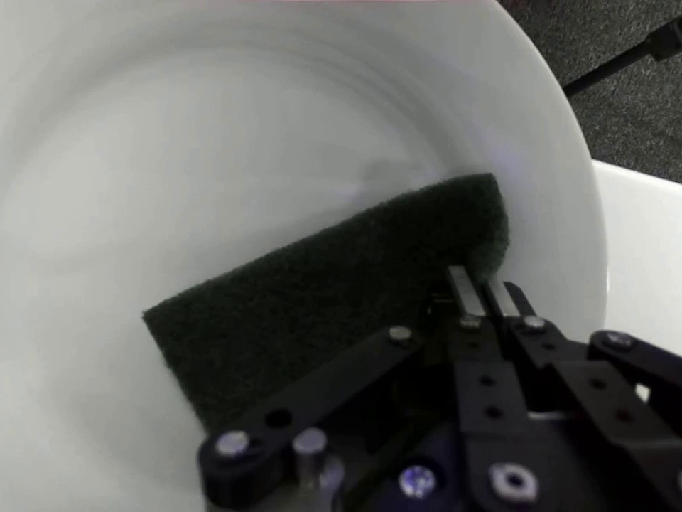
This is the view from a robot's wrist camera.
Please report the distance between the lens and pixel column 38, row 473. Answer in mm. 167 mm
How far from the camera would you say pixel column 137, row 439 is in mm? 174 mm
what is distance of pixel column 14, row 466 to the camera
Answer in mm. 165 mm
